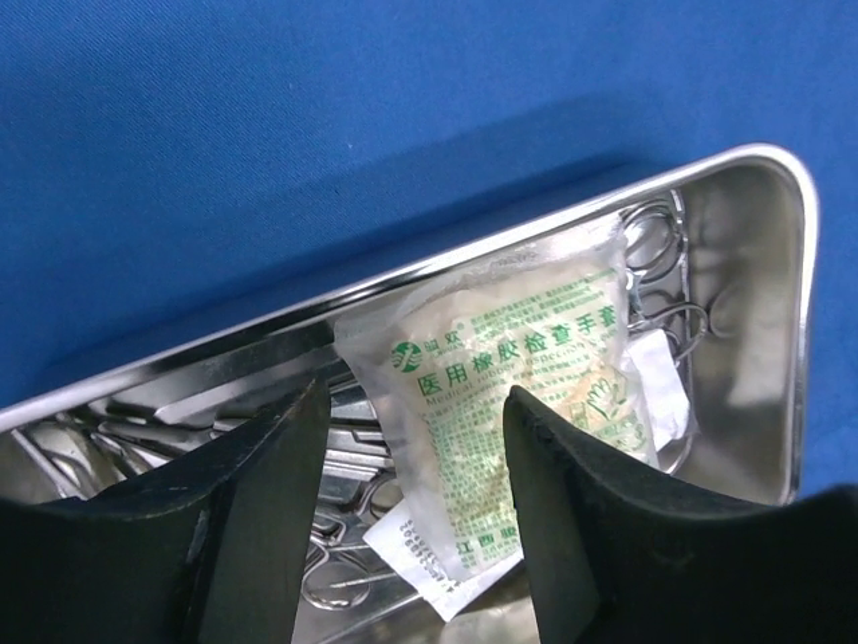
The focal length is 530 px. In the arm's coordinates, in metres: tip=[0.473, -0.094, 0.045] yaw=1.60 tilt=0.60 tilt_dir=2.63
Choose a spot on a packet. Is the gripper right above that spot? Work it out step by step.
Packet: pixel (528, 315)
Spot straight below the gripper: (398, 371)
Offset right in the picture ≈ 0.039 m
Offset up in the picture ≈ 0.016 m
Picture right, in the arm's axes = (cos(yaw), sin(yaw)) = (cos(1.60), sin(1.60)) = (-0.029, 1.000)
Picture up, in the arm's axes = (-sin(yaw), cos(yaw)) = (-1.000, -0.029)
Move = offset right * picture right + offset up * picture up = 0.039 * (-0.029, 1.000) + 0.016 * (-1.000, -0.029) = (-0.017, 0.039) m
New position = tip + move = (0.473, -0.094) + (-0.017, 0.039) = (0.456, -0.055) m
Length of the move = sqrt((-0.017)^2 + 0.039^2) = 0.043 m
Lined up (within 0.02 m)? 0.043 >= 0.02, so no
